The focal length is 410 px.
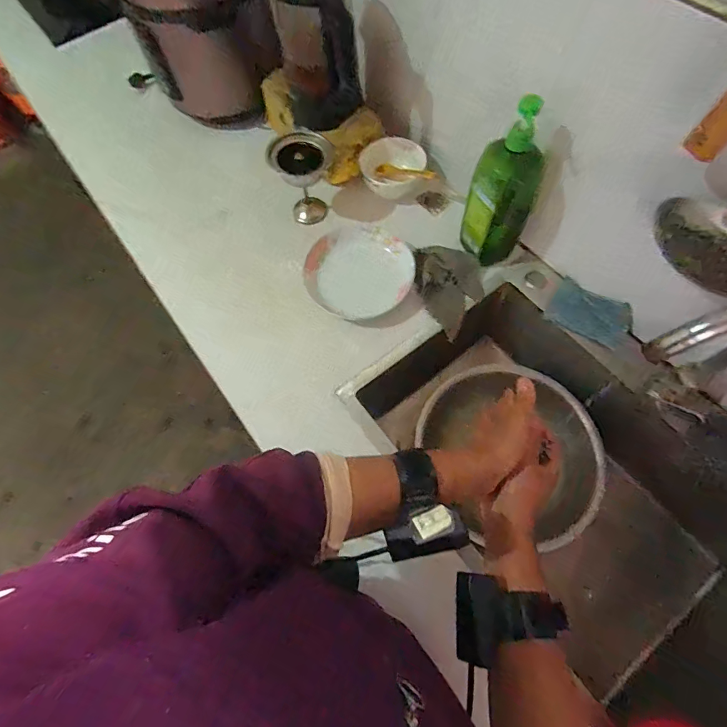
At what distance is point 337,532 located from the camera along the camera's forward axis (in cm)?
34.9

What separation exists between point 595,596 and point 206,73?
121.5 cm

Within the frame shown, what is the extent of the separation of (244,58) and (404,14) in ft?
1.143

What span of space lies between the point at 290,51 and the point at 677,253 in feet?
2.224

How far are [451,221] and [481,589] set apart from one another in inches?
25.42

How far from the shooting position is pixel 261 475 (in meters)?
0.326

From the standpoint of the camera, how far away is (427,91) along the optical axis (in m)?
0.738

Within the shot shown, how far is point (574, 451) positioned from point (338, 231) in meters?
0.577

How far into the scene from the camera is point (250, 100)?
2.983 ft

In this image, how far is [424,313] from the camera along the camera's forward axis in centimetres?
70.2

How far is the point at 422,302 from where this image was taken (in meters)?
0.704

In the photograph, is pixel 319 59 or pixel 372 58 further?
pixel 372 58

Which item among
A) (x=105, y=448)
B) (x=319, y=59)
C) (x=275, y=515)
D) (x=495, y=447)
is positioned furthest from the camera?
(x=105, y=448)

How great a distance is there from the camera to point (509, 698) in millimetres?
337

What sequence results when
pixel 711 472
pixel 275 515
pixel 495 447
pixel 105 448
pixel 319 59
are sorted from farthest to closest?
pixel 105 448 → pixel 319 59 → pixel 711 472 → pixel 495 447 → pixel 275 515

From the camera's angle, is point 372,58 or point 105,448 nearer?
point 372,58

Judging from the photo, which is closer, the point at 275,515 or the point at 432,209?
the point at 275,515

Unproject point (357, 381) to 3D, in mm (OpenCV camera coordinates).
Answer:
(-10, 28, 673)

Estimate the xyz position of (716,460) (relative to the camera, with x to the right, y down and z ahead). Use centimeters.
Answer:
(51.4, 13.9, 59.4)

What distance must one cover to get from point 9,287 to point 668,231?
2142 millimetres

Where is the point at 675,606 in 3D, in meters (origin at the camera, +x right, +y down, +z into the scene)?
(0.469, 0.365, 0.622)

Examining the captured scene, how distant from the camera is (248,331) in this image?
2.417 feet

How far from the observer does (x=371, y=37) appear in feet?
2.391
